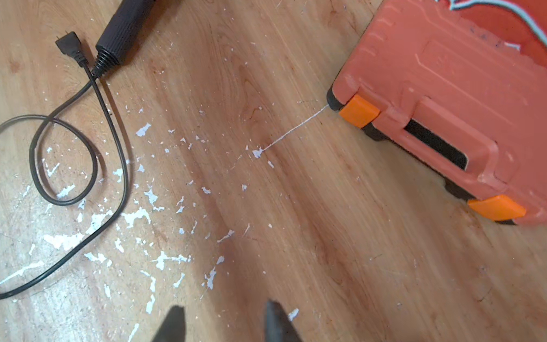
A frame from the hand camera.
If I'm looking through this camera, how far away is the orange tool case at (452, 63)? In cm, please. 37.6 centimeters
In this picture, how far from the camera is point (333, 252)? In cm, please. 33.1 centimeters
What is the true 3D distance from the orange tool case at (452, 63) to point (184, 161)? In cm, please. 34.6 centimeters
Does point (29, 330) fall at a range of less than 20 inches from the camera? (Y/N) Y
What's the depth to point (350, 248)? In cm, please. 33.8 centimeters
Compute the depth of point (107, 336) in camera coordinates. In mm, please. 245 millimeters
